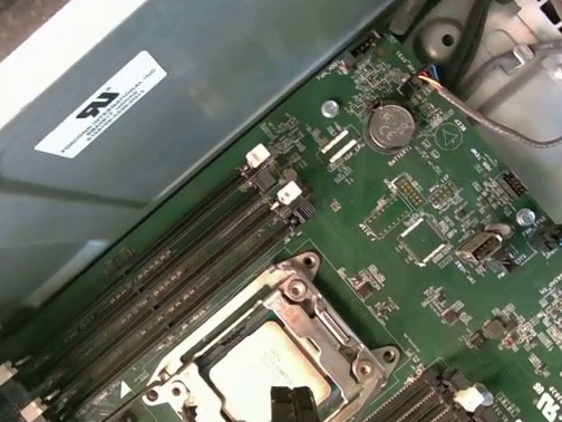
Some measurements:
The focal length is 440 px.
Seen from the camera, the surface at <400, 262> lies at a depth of 20.2 centimetres.
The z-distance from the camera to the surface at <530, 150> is 21.9 centimetres.
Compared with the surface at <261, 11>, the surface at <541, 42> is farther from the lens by 10.7 centimetres.
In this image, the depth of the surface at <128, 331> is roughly 19.4 centimetres.
